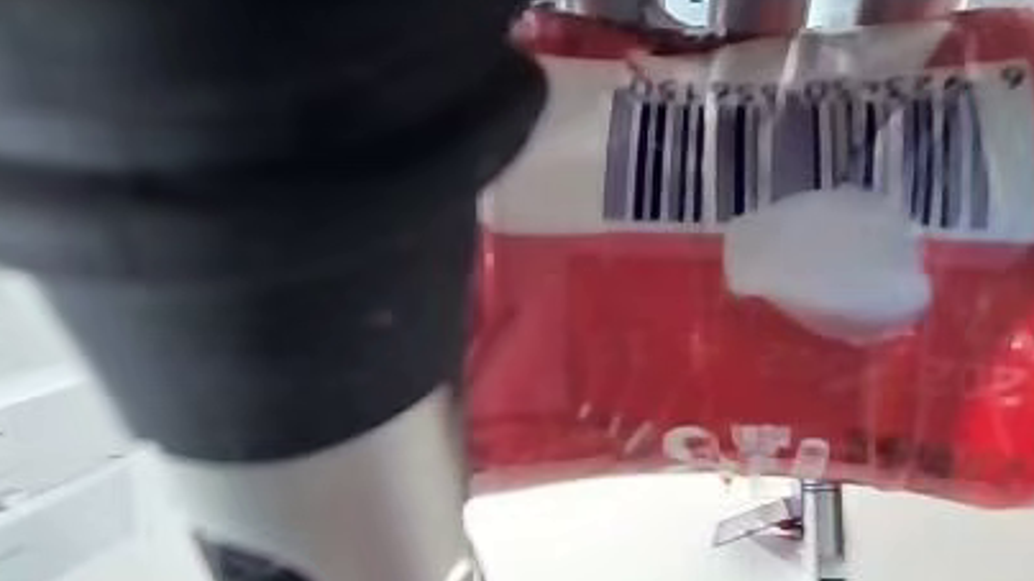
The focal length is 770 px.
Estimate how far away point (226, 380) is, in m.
0.060
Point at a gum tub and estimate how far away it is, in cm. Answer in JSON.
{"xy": [817, 285], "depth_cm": 9.7}
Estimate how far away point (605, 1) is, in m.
0.135
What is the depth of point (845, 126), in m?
0.099
